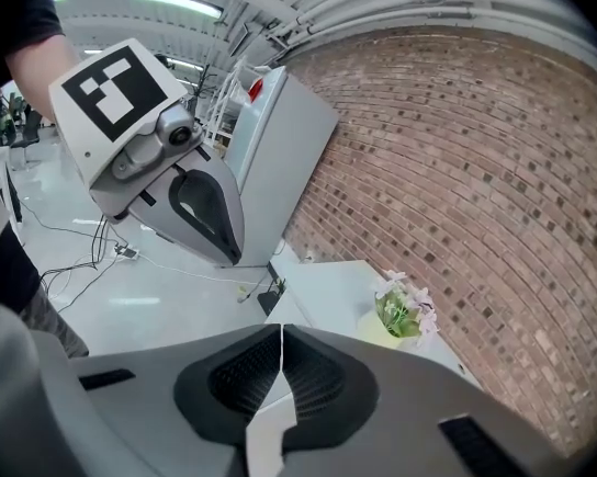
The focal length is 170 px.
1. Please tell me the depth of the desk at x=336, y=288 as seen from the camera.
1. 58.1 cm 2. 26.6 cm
1
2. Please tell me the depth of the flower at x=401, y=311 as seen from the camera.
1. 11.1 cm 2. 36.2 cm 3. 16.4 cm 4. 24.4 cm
2
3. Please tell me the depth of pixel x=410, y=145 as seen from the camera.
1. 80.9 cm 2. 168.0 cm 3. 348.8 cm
1
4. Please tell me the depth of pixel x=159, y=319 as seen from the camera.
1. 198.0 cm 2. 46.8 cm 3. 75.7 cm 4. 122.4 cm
3
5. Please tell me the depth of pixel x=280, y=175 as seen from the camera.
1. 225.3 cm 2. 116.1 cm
2
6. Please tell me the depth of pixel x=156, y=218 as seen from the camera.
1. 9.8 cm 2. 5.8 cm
1
